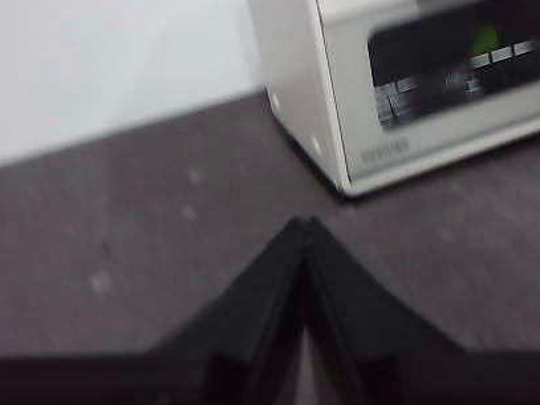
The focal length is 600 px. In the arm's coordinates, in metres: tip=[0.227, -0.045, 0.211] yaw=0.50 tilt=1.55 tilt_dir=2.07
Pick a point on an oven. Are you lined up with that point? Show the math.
Oven: at (479, 36)
Spot straight below the gripper: below the picture
Offset right in the picture ≈ 0.128 m
Offset up in the picture ≈ 0.366 m
Picture right, in the arm's axes = (cos(yaw), sin(yaw)) = (cos(0.50), sin(0.50)) = (0.878, 0.479)
Picture up, in the arm's axes = (-sin(yaw), cos(yaw)) = (-0.479, 0.878)
Move = offset right · picture right + offset up · picture up = 0.128 · (0.878, 0.479) + 0.366 · (-0.479, 0.878) = (-0.063, 0.383) m
Goal = tip + move = (0.227, -0.045) + (-0.063, 0.383) = (0.164, 0.338) m
Length of the move = √((-0.063)² + 0.383²) = 0.388 m
Lined up (within 0.02 m)? 0.388 ≥ 0.02, so no
